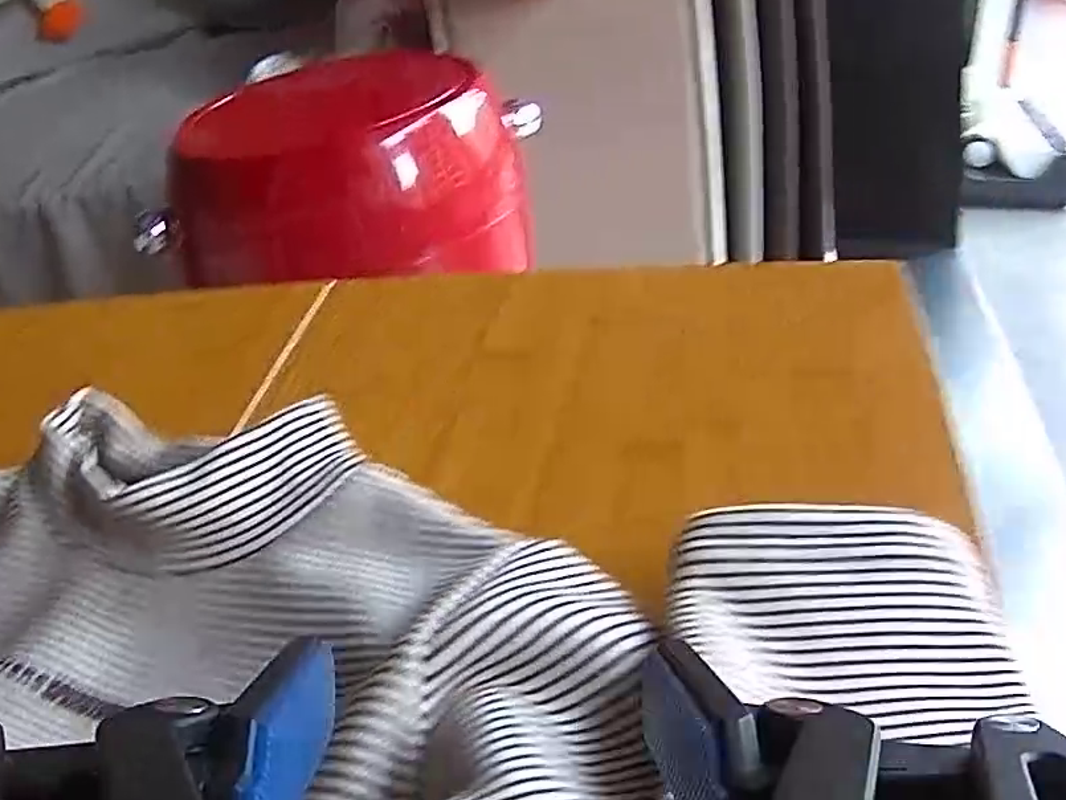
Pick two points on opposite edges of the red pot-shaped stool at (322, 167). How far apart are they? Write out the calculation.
True size ~ 23.8 cm
Opposite edges: (170, 175), (520, 158)
Size in pixels = sqrt((520 - 170)**2 + (175 - 158)**2) = 350 px
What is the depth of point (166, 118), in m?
1.06
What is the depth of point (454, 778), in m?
0.20
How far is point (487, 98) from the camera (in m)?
0.64
